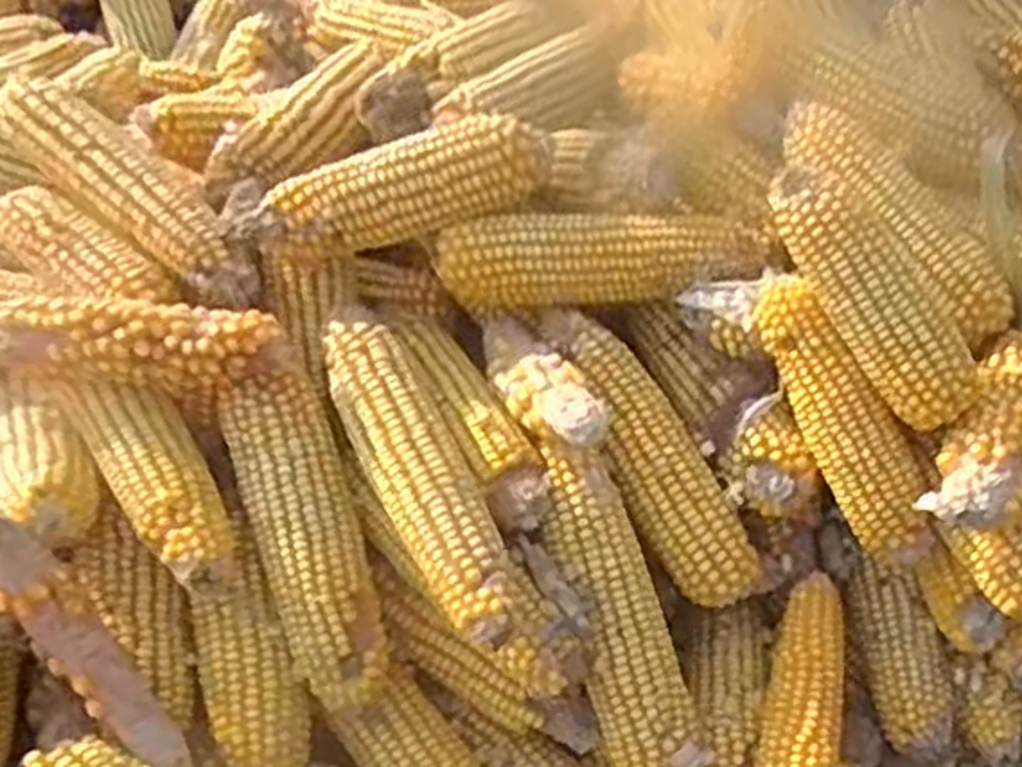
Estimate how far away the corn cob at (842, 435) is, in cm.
52.7
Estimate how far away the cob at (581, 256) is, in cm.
55.7
